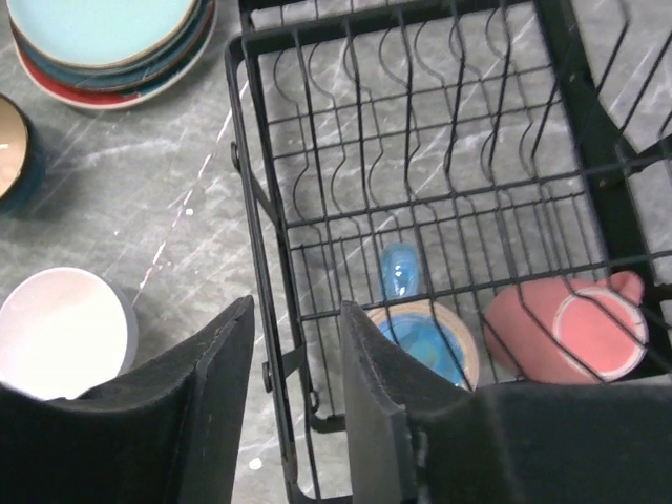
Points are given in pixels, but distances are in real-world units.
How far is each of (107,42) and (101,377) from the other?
0.32 metres

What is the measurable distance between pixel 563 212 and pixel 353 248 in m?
0.20

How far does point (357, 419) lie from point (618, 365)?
0.901 ft

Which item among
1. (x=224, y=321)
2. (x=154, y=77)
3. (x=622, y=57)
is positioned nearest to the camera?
(x=224, y=321)

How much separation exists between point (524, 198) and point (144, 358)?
0.39 m

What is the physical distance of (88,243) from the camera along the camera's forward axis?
441 mm

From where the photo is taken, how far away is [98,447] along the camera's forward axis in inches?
1.89

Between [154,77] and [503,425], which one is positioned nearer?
[503,425]

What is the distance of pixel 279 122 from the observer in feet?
1.46

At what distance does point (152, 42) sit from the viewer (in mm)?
423

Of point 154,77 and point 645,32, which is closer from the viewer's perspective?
point 154,77

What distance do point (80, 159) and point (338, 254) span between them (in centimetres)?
28.5

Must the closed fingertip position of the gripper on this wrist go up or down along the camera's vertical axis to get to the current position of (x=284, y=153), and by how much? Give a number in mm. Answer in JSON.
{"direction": "up", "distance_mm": 116}

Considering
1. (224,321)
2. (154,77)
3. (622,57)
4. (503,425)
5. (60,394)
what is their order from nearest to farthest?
(503,425) < (224,321) < (60,394) < (154,77) < (622,57)

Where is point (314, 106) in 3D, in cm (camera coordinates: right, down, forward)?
(-2.2, -14.7, 46.0)

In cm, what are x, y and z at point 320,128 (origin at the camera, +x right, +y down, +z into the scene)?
(-1.6, -12.4, 45.6)

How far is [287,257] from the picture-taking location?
1.360ft

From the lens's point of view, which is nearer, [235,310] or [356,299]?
[235,310]

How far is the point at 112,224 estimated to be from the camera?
1.455 ft

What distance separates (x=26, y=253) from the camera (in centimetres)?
44.0

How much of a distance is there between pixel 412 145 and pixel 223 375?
1.266 ft

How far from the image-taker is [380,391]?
74mm

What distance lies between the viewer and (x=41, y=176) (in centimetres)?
41.9

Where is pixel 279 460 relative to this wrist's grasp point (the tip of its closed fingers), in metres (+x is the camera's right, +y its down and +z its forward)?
(-0.037, 0.169, 0.258)

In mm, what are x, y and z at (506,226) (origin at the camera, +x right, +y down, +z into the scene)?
(160, -24, 436)

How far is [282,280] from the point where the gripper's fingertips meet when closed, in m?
0.28

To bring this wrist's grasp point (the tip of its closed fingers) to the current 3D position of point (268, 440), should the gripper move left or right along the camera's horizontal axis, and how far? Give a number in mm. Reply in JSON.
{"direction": "left", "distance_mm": 48}
